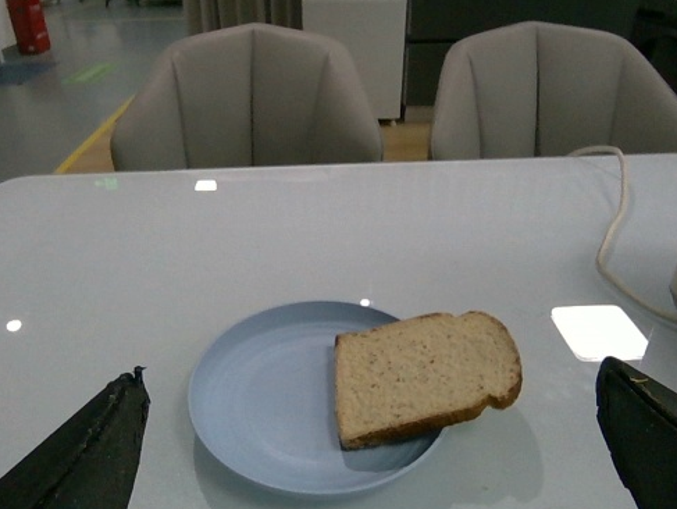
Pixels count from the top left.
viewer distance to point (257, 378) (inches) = 18
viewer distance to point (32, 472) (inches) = 3
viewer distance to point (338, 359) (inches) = 17
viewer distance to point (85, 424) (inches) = 3
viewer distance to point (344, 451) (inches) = 15
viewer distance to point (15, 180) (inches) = 32
